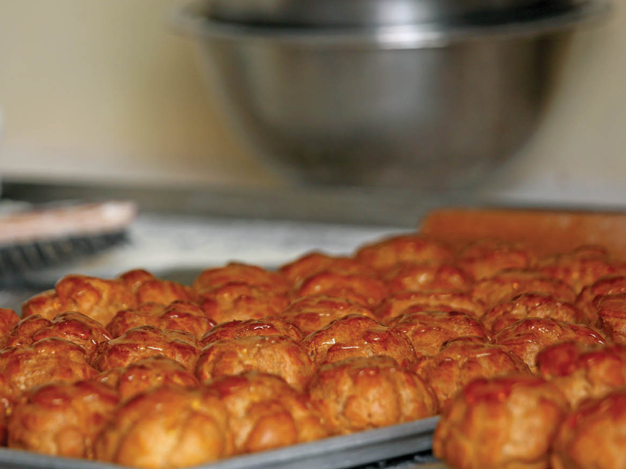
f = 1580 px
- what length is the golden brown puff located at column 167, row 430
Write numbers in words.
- Forty-nine millimetres.
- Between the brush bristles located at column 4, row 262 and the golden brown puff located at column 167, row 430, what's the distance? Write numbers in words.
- Four hundred seventy-six millimetres.
